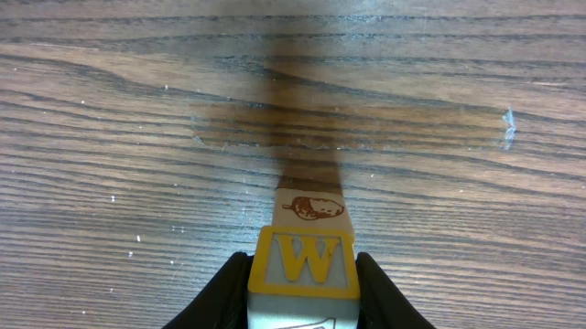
Operator: Say whether the number block at x=304, y=289 is less than 3.5 centimetres from the pincer tips.
A: Yes B: No
Robot: A
